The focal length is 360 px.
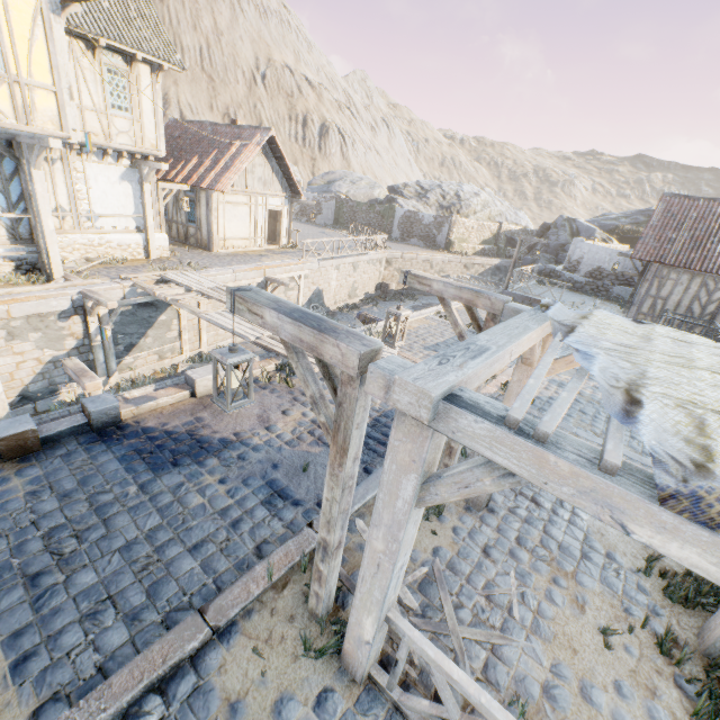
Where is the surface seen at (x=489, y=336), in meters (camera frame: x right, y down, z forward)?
(1.01, -0.18, 2.79)

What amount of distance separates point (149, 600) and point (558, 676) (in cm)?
405

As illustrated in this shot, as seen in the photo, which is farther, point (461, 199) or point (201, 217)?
point (461, 199)

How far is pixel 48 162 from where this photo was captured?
465 inches

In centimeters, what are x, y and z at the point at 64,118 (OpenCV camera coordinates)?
(-738, -603, 899)

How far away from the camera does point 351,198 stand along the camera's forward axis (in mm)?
38812

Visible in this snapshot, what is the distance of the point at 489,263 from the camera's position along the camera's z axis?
3238cm

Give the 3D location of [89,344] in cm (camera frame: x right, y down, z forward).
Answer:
(-846, -47, 1125)

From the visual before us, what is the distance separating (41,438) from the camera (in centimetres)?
509

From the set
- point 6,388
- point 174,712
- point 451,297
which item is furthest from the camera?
point 6,388

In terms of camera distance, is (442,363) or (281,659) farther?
(281,659)

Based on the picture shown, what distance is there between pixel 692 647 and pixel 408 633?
11.7 ft

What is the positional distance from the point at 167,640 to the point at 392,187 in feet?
151

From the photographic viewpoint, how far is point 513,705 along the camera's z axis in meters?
3.21

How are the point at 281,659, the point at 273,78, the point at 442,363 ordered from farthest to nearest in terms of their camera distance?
the point at 273,78, the point at 281,659, the point at 442,363

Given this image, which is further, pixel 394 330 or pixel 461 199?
pixel 461 199

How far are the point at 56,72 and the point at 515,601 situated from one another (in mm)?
13902

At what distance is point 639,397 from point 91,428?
6.69m

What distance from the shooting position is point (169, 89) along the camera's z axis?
5372 cm

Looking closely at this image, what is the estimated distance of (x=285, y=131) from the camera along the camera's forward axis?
60219mm

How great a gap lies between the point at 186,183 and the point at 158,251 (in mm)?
4321

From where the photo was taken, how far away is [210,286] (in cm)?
1227

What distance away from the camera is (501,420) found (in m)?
1.82
